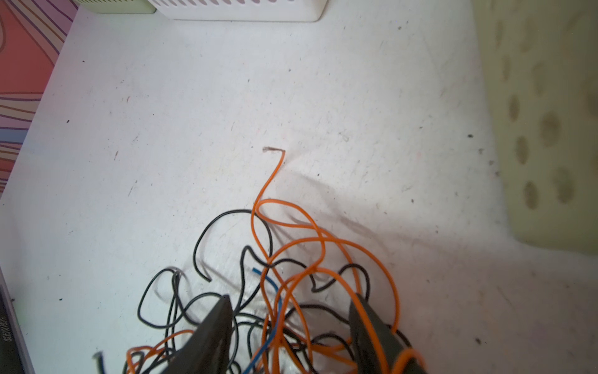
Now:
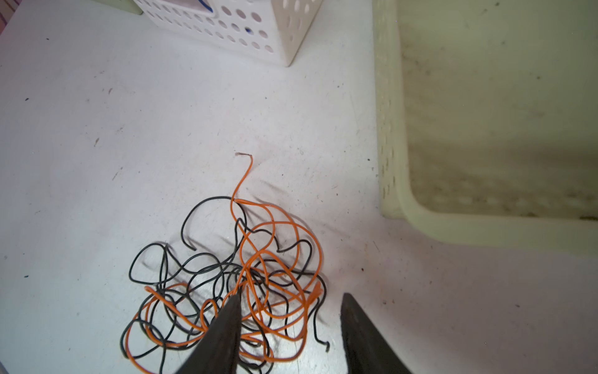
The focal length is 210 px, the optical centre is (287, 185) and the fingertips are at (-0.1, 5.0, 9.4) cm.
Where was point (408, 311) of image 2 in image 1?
out of view
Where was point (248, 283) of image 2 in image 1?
[277, 345]
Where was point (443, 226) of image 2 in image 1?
out of view
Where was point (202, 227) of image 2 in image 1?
[217, 251]
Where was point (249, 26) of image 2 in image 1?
out of view
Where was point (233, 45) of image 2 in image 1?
[244, 9]
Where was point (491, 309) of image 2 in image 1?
out of view
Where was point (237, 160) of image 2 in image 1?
[255, 159]
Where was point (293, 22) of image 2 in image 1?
out of view
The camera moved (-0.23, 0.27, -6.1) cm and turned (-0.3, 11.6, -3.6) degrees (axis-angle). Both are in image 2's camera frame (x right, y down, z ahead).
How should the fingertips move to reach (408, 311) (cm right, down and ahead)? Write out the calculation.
Match in image 1: out of view, so can't triangulate
Depth ≈ 14.8 cm
Right of the camera ≈ 8.6 cm
Down from the camera ≈ 8.4 cm
From the fingertips = (right, down, depth) − fingertips = (8.6, 8.4, 14.8) − (-0.1, 5.0, 9.4) = (8.7, 3.4, 5.4) cm
Between the fingers? no
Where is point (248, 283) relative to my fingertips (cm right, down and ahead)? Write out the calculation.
Match in image 1: (277, 345)
Lens distortion: small
With the camera's turn undone = (277, 345) rotated by (0.3, -11.6, 3.6) degrees = (223, 347)
Parallax in y = 347 − 283 = 64 px
Pixels from centre = 347 − 185 = 162 px
Depth = (focal length × move down − pixels from centre × move ahead) / parallax = (210 × 0.27 − 162 × (-6.1)) / 64 = (56.7 − (-988.2)) / 64 = 1044.9 / 64 = 16.3 cm
Right of the camera ≈ -3.0 cm
Down from the camera ≈ 7.1 cm
From the fingertips = (right, down, depth) − fingertips = (-3.0, 7.1, 16.3) − (-0.1, 5.0, 9.4) = (-2.9, 2.1, 6.9) cm
Between the fingers? no
